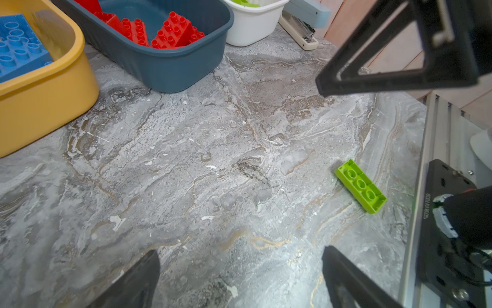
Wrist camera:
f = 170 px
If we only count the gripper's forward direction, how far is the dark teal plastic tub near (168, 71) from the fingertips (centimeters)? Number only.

16.5

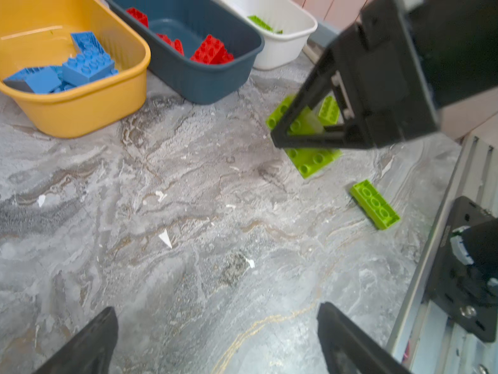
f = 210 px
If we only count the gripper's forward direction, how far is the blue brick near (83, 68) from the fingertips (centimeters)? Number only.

22.6

